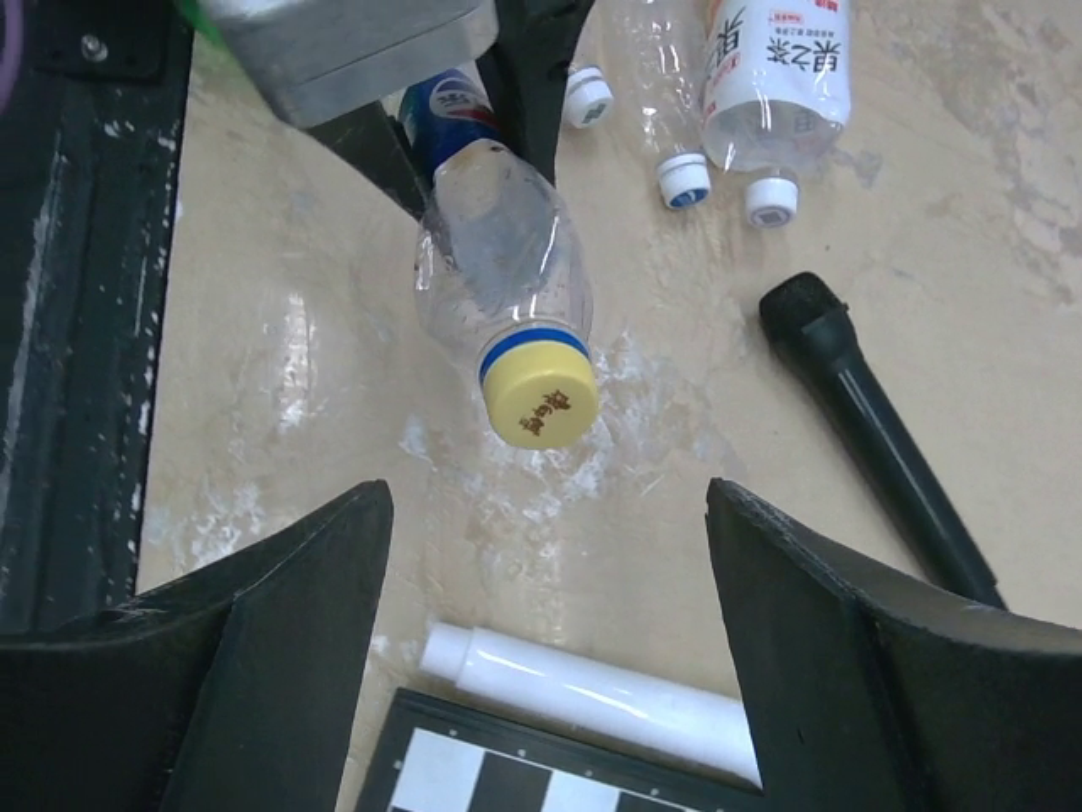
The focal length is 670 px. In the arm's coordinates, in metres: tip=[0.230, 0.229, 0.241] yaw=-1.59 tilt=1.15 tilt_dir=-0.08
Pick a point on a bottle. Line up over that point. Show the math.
Bottle: at (501, 291)
Where the gripper would land: (492, 556)
Error right in the picture ≈ -0.010 m
Error up in the picture ≈ 0.060 m
Picture right, in the arm's axes = (cos(yaw), sin(yaw)) = (cos(-1.59), sin(-1.59)) = (-0.019, -1.000)
Picture up, in the arm's axes = (-sin(yaw), cos(yaw)) = (1.000, -0.019)
Move = error right × picture right + error up × picture up = -0.010 × (-0.019, -1.000) + 0.060 × (1.000, -0.019) = (0.060, 0.009) m
New position = tip + move = (0.230, 0.229) + (0.060, 0.009) = (0.290, 0.238) m
Length of the move = √(0.060² + 0.009²) = 0.061 m
Lined up already (within 0.02 m)? 0.061 ≥ 0.02, so no
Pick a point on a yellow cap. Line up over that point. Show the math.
Yellow cap: at (543, 401)
Where the gripper would land: (492, 556)
Error right in the picture ≈ 0.001 m
Error up in the picture ≈ 0.026 m
Picture right, in the arm's axes = (cos(yaw), sin(yaw)) = (cos(-1.59), sin(-1.59)) = (-0.019, -1.000)
Picture up, in the arm's axes = (-sin(yaw), cos(yaw)) = (1.000, -0.019)
Move = error right × picture right + error up × picture up = 0.001 × (-0.019, -1.000) + 0.026 × (1.000, -0.019) = (0.026, -0.001) m
New position = tip + move = (0.230, 0.229) + (0.026, -0.001) = (0.256, 0.228) m
Length of the move = √(0.026² + (-0.001)²) = 0.026 m
Lined up already (within 0.02 m)? 0.026 ≥ 0.02, so no
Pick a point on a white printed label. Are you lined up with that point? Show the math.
White printed label: at (780, 51)
Where the gripper would land: (492, 556)
Error right in the picture ≈ 0.156 m
Error up in the picture ≈ 0.287 m
Picture right, in the arm's axes = (cos(yaw), sin(yaw)) = (cos(-1.59), sin(-1.59)) = (-0.019, -1.000)
Picture up, in the arm's axes = (-sin(yaw), cos(yaw)) = (1.000, -0.019)
Move = error right × picture right + error up × picture up = 0.156 × (-0.019, -1.000) + 0.287 × (1.000, -0.019) = (0.284, -0.161) m
New position = tip + move = (0.230, 0.229) + (0.284, -0.161) = (0.514, 0.068) m
Length of the move = √(0.284² + (-0.161)²) = 0.326 m
Lined up (within 0.02 m)? 0.326 ≥ 0.02, so no
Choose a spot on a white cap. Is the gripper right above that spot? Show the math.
White cap: at (771, 198)
Where the gripper would land: (492, 556)
Error right in the picture ≈ 0.155 m
Error up in the picture ≈ 0.205 m
Picture right, in the arm's axes = (cos(yaw), sin(yaw)) = (cos(-1.59), sin(-1.59)) = (-0.019, -1.000)
Picture up, in the arm's axes = (-sin(yaw), cos(yaw)) = (1.000, -0.019)
Move = error right × picture right + error up × picture up = 0.155 × (-0.019, -1.000) + 0.205 × (1.000, -0.019) = (0.202, -0.159) m
New position = tip + move = (0.230, 0.229) + (0.202, -0.159) = (0.432, 0.070) m
Length of the move = √(0.202² + (-0.159)²) = 0.257 m
Lined up (within 0.02 m)? 0.257 ≥ 0.02, so no
